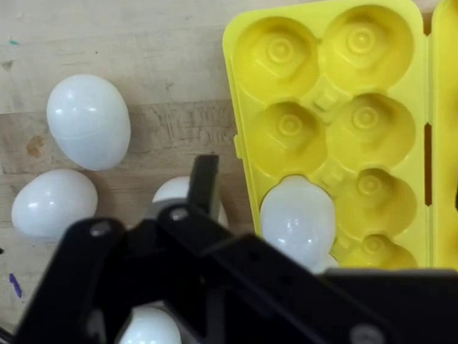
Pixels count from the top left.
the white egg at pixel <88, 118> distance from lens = 25.3 centimeters
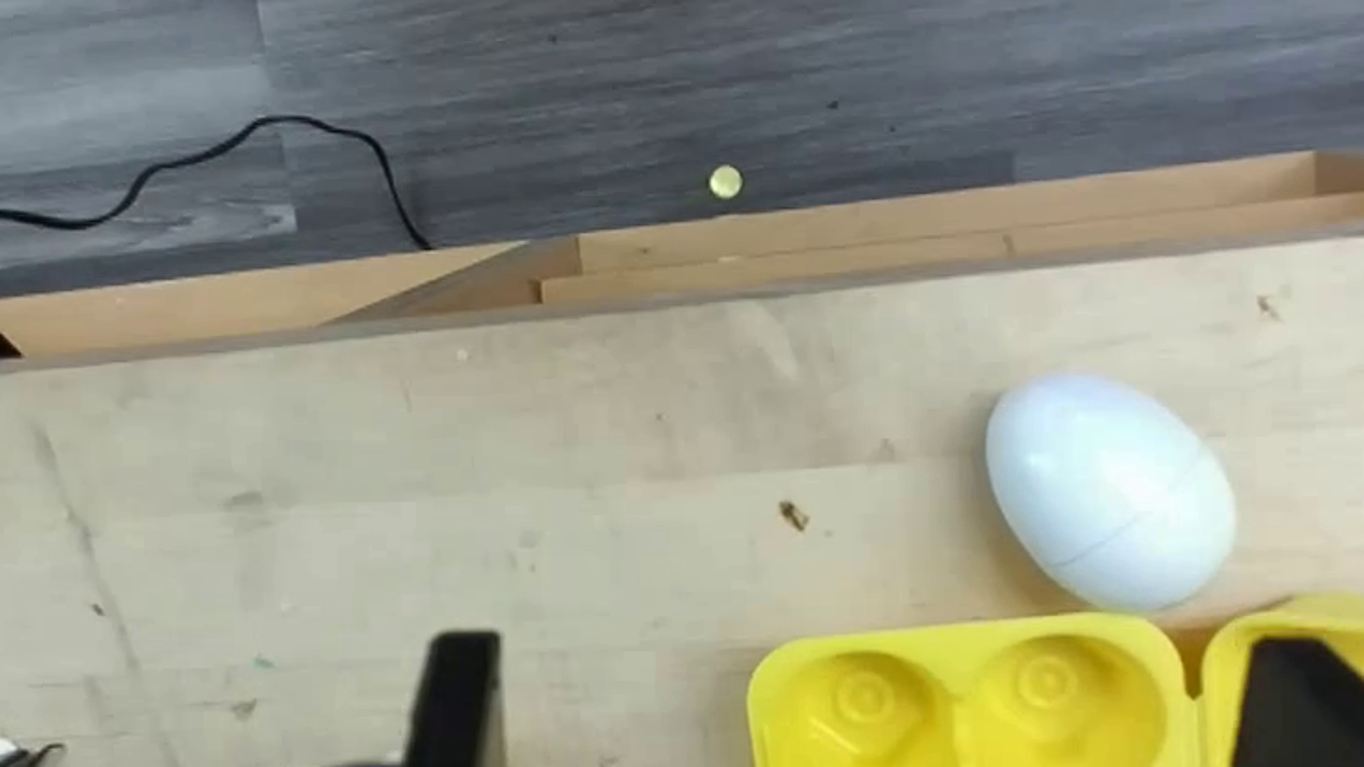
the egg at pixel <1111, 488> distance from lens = 29.9 centimeters
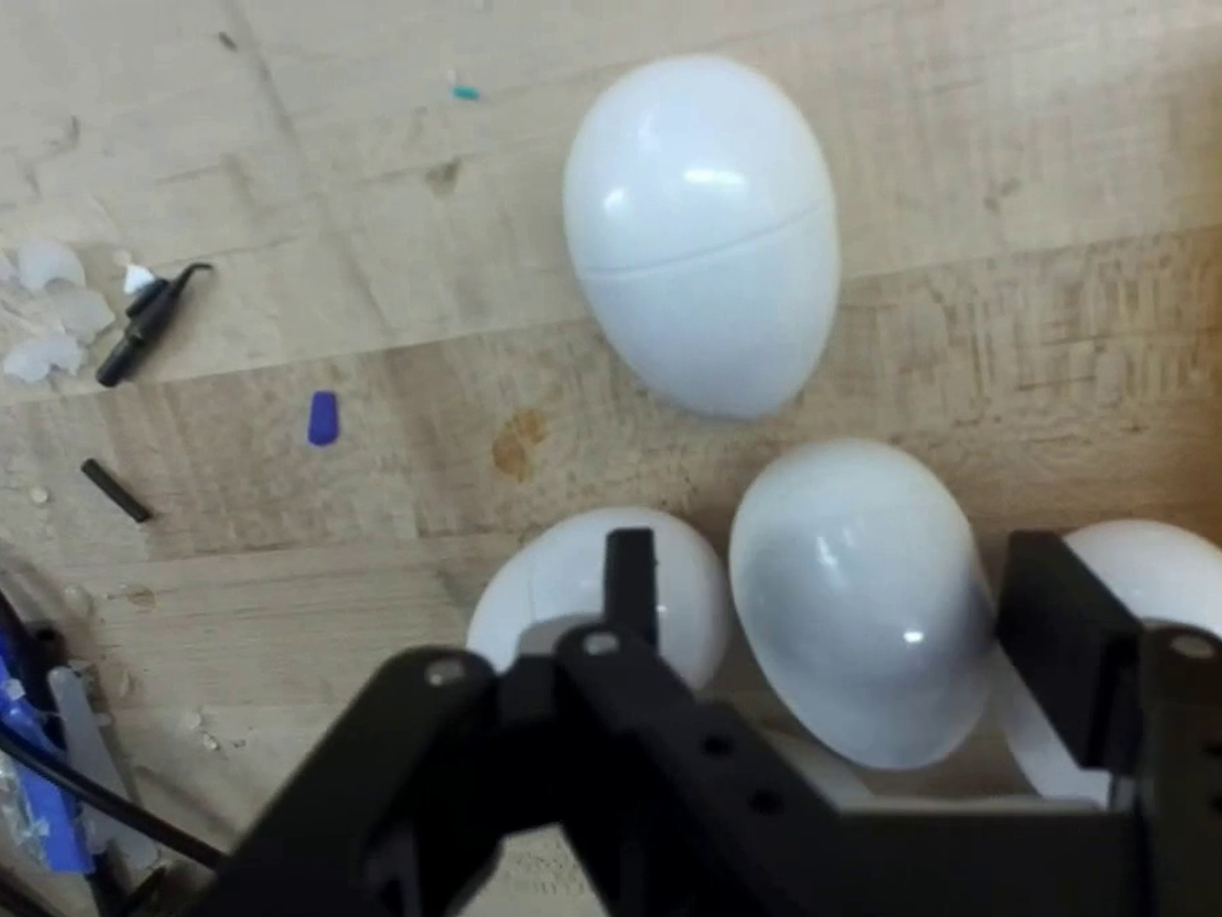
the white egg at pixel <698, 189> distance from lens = 15.3 centimeters
